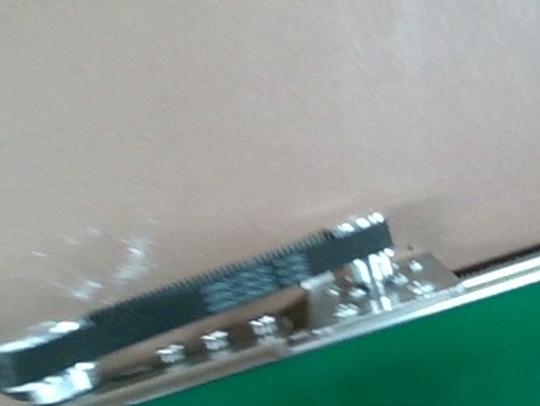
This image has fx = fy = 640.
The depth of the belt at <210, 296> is 0.20 m.
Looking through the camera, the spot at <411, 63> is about 0.24 m away.
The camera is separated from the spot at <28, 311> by 0.26 m.
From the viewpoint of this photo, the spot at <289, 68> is 0.24 m away.
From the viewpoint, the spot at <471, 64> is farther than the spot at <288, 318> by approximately 0.04 m.
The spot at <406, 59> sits 0.24 m from the camera.
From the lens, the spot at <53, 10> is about 0.25 m away.
